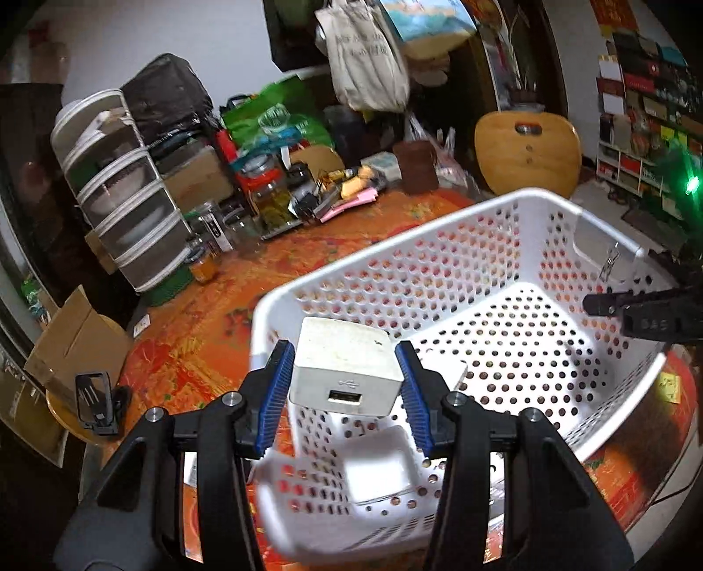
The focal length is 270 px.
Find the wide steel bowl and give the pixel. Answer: There isn't a wide steel bowl in this view.
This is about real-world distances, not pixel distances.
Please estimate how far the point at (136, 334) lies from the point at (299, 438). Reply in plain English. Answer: approx 64.1 cm
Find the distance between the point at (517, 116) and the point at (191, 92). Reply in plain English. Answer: Roughly 124.2 cm.
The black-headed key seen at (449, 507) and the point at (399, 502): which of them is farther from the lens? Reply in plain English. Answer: I can't answer that: there isn't a black-headed key in the photo.
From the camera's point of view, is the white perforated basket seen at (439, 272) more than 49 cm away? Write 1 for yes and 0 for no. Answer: 0
